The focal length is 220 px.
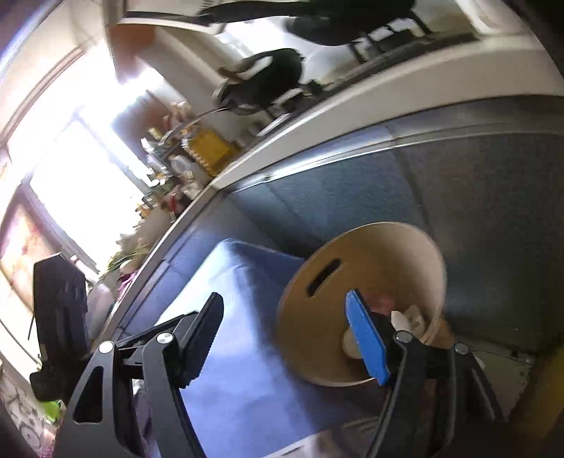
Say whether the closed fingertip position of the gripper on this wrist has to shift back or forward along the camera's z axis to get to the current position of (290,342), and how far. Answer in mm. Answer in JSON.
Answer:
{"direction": "forward", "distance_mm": 125}

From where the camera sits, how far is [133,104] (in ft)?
3.334

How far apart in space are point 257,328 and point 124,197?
141.6 cm

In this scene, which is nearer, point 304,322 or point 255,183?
point 304,322

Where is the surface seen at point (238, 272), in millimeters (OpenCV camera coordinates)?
(-79, 56, 366)

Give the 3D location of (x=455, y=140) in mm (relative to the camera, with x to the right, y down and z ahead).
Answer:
(178, -104, 155)

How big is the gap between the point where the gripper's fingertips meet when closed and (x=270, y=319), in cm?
15.2

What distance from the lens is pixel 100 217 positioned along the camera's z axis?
1068 millimetres

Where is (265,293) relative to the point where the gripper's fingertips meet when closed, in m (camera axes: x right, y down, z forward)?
(-0.030, 0.047, 0.202)

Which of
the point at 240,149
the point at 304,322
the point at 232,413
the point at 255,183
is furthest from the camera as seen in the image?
the point at 240,149

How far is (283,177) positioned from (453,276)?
0.415m

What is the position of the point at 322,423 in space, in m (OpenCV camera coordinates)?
(0.030, 0.146, 0.124)

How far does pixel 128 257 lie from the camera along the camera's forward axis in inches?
41.01

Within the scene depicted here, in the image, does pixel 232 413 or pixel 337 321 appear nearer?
pixel 232 413

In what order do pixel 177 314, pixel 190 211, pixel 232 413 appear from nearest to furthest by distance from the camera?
1. pixel 232 413
2. pixel 177 314
3. pixel 190 211

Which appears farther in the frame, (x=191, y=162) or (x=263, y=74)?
(x=191, y=162)

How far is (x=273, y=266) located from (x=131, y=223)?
1.166 meters

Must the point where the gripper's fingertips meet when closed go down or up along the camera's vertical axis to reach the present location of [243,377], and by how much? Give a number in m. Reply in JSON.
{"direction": "down", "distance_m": 0.104}

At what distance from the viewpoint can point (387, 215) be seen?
13.30 inches

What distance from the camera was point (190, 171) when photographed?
101.3 cm

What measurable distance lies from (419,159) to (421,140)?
0.093ft

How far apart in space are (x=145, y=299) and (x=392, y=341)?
3.045 ft

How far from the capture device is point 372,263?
0.315m

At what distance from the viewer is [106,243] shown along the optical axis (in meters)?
1.101

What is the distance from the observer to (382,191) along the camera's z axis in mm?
304

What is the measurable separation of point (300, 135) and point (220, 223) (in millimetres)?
652

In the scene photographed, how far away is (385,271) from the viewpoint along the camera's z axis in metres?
0.311
